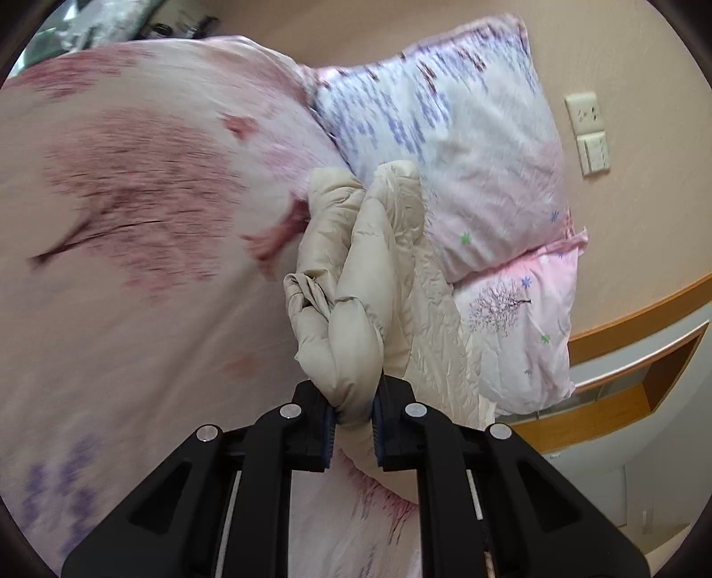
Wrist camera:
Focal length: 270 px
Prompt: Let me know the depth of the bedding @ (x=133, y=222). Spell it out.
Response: ten centimetres

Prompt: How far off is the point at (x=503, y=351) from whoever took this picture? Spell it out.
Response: fifty-four centimetres

